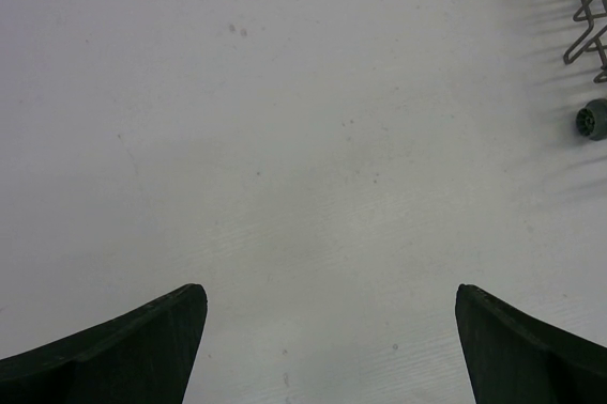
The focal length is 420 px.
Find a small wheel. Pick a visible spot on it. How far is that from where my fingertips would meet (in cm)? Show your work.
Where the fingertips would meet: pixel (329, 294), depth ~ 14.9 cm
Small wheel: pixel (595, 120), depth ~ 35.0 cm
Forward = object depth - fingertip depth = 35.0 - 14.9 = 20.1 cm
Right of the fingertips ~ 21.8 cm
Down from the fingertips ~ -12.5 cm
Straight-line distance = sqrt(forward**2 + right**2 + down**2) = sqrt(20.1**2 + 21.8**2 + (-12.5)**2) = 32.2 cm
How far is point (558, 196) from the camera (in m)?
0.376
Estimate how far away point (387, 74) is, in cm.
37.5
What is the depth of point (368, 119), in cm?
37.1
